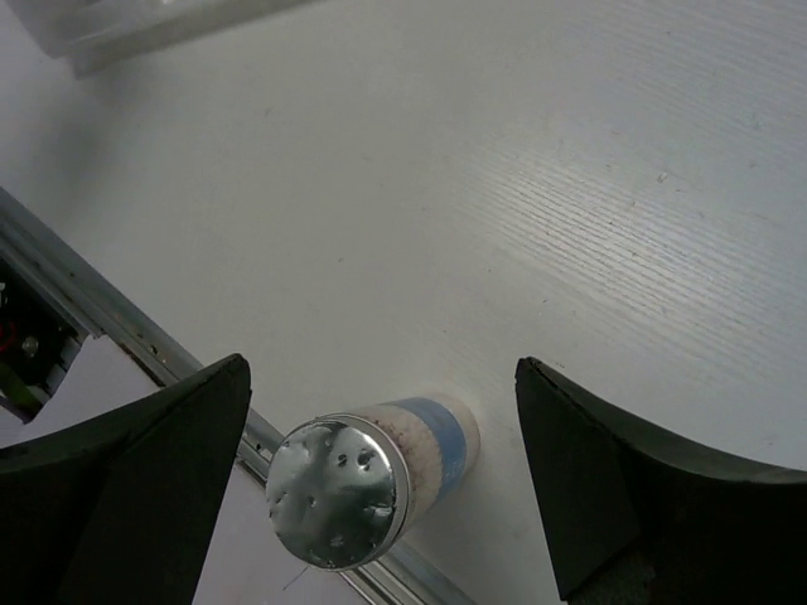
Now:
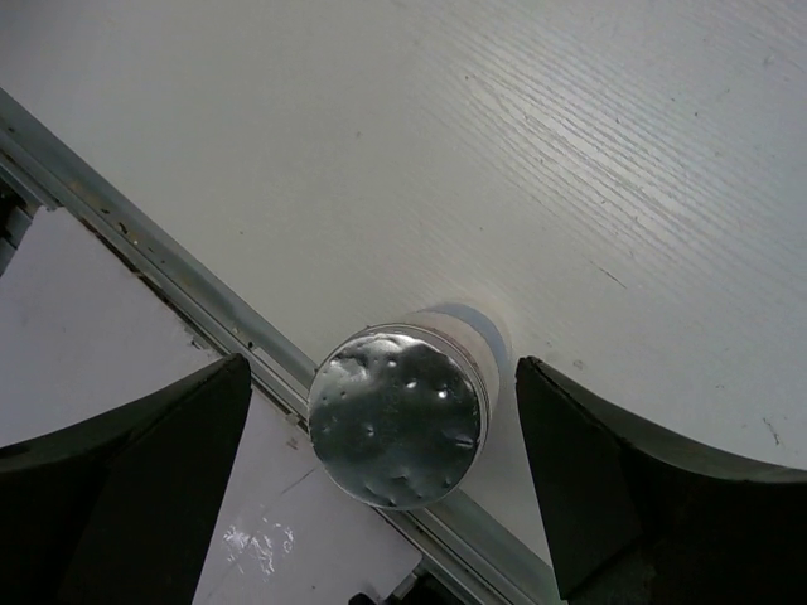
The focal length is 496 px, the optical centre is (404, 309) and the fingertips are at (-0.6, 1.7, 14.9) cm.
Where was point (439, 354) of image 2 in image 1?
[363, 437]
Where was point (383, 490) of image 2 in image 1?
[324, 554]
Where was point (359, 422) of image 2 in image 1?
[305, 496]
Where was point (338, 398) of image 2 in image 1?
[289, 477]
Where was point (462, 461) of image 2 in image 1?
[382, 526]
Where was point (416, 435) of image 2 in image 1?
[347, 505]
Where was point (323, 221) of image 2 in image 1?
[315, 333]
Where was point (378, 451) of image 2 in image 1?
[319, 520]
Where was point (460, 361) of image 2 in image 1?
[383, 441]
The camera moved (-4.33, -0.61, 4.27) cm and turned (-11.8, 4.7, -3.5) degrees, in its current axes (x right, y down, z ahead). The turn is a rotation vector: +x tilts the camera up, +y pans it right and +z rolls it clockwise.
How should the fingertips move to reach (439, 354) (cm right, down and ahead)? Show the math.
Match in image 1: (363, 437)
Lens distortion: small
With the camera's turn undone = (363, 437) rotated by (11.8, -4.7, 3.5) degrees = (319, 329)
Disparity in x = 319 - 439 = -120 px
Pixels from centre = 319 - 404 = -85 px
Depth = (focal length * move right - pixels from centre * move ahead) / disparity = (496 * (-4.33) - (-85) * 4.27) / (-120) = (-2147.68 - (-362.95)) / (-120) = -1784.73 / (-120) = 14.9 cm
Right of the camera = (x - centre x) * depth / focal length = (439 - 404) * 14.9 / 496 = 1.1 cm
Down from the camera = (y - centre y) * depth / focal length = (354 - 309) * 14.9 / 496 = 1.4 cm
From the fingertips = (right, down, depth) - fingertips = (1.1, 1.4, 14.9) - (-0.6, 1.7, 14.9) = (1.7, -0.3, 0.0) cm
Would closing now pinch that exact spot? yes
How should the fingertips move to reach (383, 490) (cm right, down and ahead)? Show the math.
Match in image 1: (324, 554)
Lens distortion: small
With the camera's turn undone = (324, 554) rotated by (11.8, -4.7, 3.5) degrees = (278, 434)
Disparity in x = 278 - 383 = -105 px
Pixels from centre = 278 - 404 = -126 px
Depth = (focal length * move right - pixels from centre * move ahead) / disparity = (496 * (-4.33) - (-126) * 4.27) / (-105) = (-2147.68 - (-538.02)) / (-105) = -1609.66 / (-105) = 15.3 cm
Right of the camera = (x - centre x) * depth / focal length = (383 - 404) * 15.3 / 496 = -0.6 cm
Down from the camera = (y - centre y) * depth / focal length = (490 - 309) * 15.3 / 496 = 5.6 cm
From the fingertips = (right, down, depth) - fingertips = (-0.6, 5.6, 15.3) - (-0.6, 1.7, 14.9) = (0.0, 3.9, 0.4) cm
Would closing now pinch that exact spot? no
